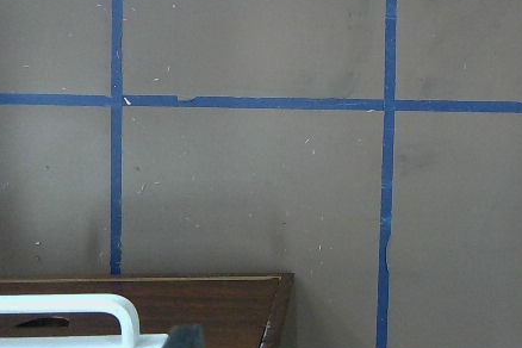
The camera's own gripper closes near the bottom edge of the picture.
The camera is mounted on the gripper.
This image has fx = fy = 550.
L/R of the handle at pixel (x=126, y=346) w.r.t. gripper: Left.
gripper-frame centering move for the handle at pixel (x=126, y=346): Left by 14.3 cm / down by 9.8 cm.
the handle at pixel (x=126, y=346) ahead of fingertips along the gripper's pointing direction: 18.7 cm.
